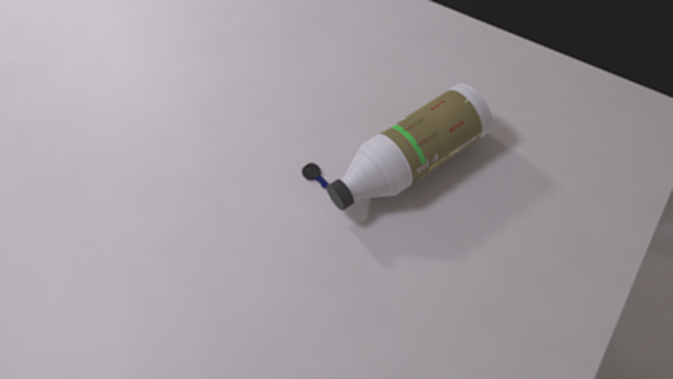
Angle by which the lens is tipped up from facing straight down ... 31°
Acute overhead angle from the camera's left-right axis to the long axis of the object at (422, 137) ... 36°
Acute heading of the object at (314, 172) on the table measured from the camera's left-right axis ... 48°
